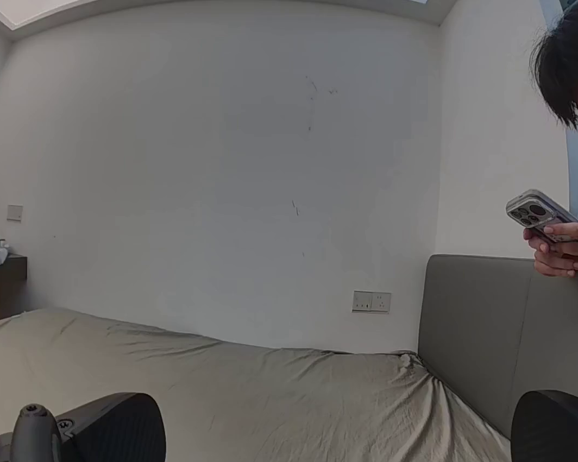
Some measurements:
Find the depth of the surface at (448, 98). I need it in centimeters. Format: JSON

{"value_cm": 132.2}

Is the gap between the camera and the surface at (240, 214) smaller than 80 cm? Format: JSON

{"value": false}

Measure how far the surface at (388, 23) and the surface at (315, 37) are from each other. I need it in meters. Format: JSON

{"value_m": 0.444}

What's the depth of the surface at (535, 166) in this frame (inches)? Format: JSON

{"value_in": 26.9}

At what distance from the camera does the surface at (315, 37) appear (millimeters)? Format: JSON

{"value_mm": 1470}

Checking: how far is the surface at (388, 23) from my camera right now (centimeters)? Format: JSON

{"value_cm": 145.8}

